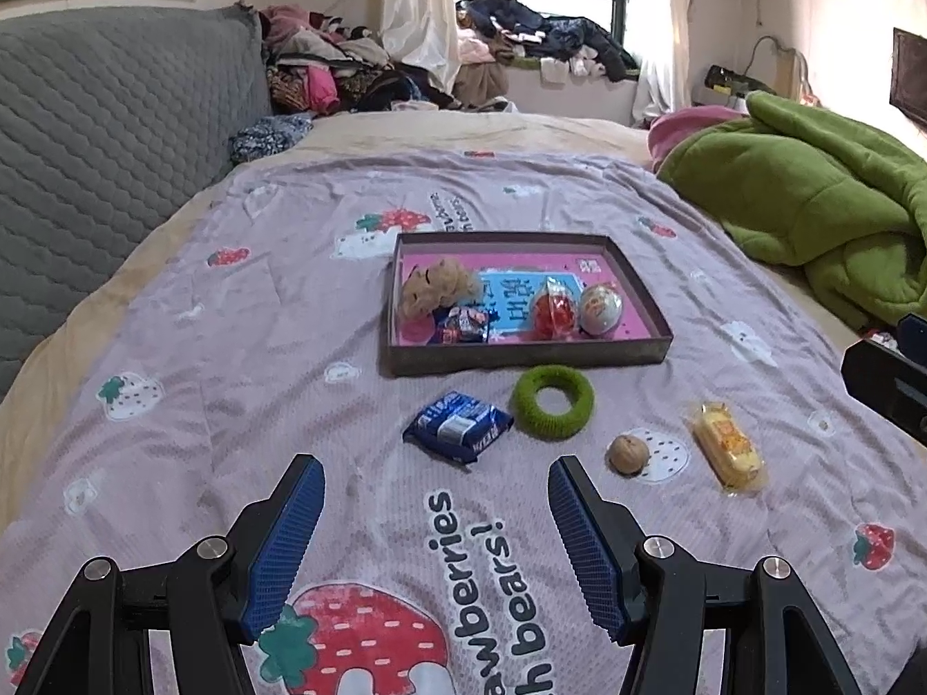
Q1. Which side of the walnut do I nudge, right or left, so it ends up farther from the middle of the image?
(A) right (B) left
A1. (B) left

Q2. Suppose a light puff of air blows the blue biscuit packet at pixel (458, 427) slightly toward the camera's right. Do the blue biscuit packet at pixel (458, 427) and the walnut end up further apart or closer together?
(A) further apart (B) closer together
A2. (B) closer together

Q3. Hit the yellow wrapped cake from its right side, as seen in the image: would it move toward the picture's middle?
(A) no (B) yes
A3. (B) yes

Q4. In a Ken Burns effect going from the yellow wrapped cake to the blue biscuit packet at pixel (458, 427), does the view drift right or left?
(A) right (B) left
A4. (B) left

Q5. Suppose a bug flipped the camera feed horizontally. Would the fuzzy tan toy then show up to the left or right of the foil egg at pixel (601, 308)?
(A) right (B) left
A5. (A) right

